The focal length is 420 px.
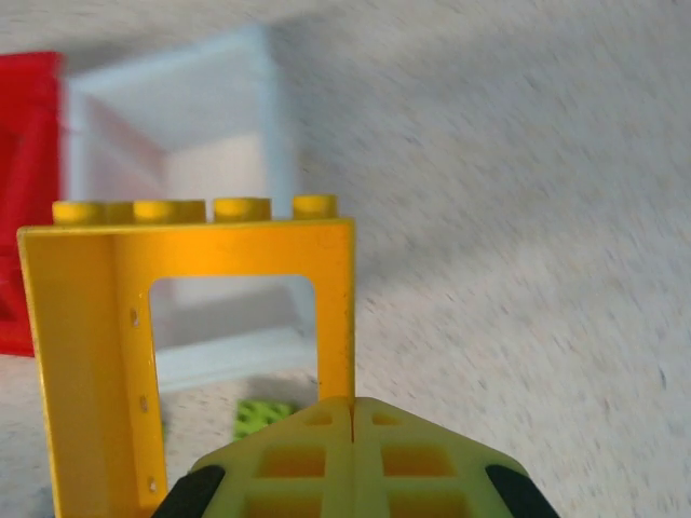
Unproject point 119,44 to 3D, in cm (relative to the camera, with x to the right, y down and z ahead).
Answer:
(-18.7, -18.0, 34.3)

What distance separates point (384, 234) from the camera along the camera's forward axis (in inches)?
10.49

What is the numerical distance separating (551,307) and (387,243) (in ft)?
0.334

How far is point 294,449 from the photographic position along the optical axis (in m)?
0.070

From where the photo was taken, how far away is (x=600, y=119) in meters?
0.260

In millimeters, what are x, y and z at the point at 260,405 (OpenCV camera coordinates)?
(-49, 80, 237)

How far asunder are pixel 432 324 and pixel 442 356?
0.063 ft

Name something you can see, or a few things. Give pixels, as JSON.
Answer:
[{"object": "yellow-orange window-frame lego", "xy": [97, 324]}]

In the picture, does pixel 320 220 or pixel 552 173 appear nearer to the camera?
pixel 320 220

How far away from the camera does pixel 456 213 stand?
0.262 meters

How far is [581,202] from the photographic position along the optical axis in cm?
25.0

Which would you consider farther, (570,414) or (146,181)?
(146,181)

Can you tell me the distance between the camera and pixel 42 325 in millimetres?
85

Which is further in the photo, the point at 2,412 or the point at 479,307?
the point at 2,412

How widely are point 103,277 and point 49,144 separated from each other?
0.198 meters

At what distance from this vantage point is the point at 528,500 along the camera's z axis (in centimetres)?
5.4

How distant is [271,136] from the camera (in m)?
0.207

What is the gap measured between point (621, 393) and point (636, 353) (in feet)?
0.076
